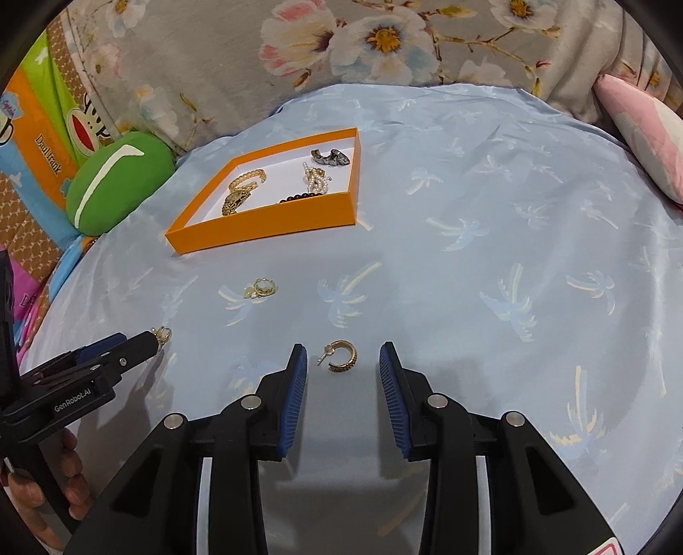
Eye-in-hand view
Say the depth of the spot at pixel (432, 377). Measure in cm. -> 12.1 centimetres
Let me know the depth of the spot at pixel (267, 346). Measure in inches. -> 6.1 inches
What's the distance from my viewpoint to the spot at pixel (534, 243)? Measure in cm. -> 16.1 centimetres
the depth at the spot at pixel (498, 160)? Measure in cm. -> 24.1 centimetres
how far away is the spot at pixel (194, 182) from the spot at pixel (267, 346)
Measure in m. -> 0.428 metres
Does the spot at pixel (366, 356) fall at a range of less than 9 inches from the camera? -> yep
